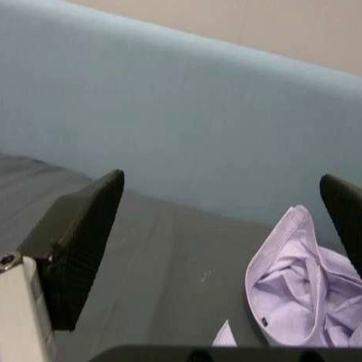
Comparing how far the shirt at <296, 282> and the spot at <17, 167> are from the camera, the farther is the spot at <17, 167>.
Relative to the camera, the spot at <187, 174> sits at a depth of 78.5 cm.
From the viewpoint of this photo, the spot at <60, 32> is 73.7 cm away.
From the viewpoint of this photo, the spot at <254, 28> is 76.4 cm away.
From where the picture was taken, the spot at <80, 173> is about 80.4 cm away.
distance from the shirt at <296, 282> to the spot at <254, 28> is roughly 58.5 cm
